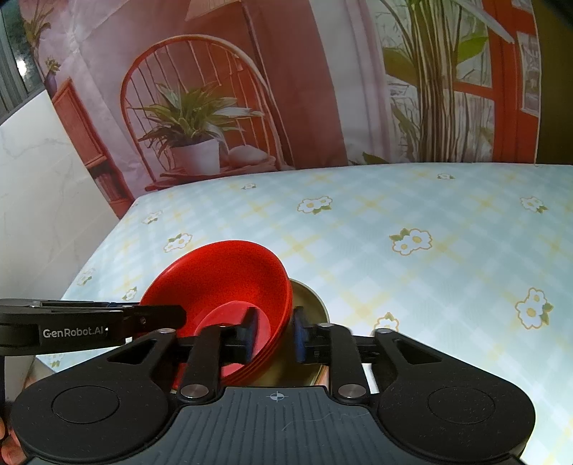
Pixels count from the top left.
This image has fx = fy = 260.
<question>Point 419,50 is how far from the camera?
[1] 27.9 cm
[2] 43.4 cm</question>
<answer>1</answer>
<question>Give me the depth of point 316,85.
[1] 39.4 cm
[2] 183.8 cm
[3] 396.8 cm
[4] 85.1 cm</question>
<answer>1</answer>
<question>In terms of distance from the camera, does point 101,152 exceed point 430,115?
[1] No
[2] Yes</question>
<answer>2</answer>
<question>Depth estimate for point 263,223, please.
[1] 35.0 cm
[2] 18.3 cm</question>
<answer>1</answer>
<question>What is the depth value of point 91,64?
[1] 80.0 cm
[2] 24.2 cm
[3] 44.0 cm</question>
<answer>3</answer>
<question>Please tell me the depth of point 344,280 as seen from the camera.
[1] 24.7 cm
[2] 11.3 cm</question>
<answer>1</answer>
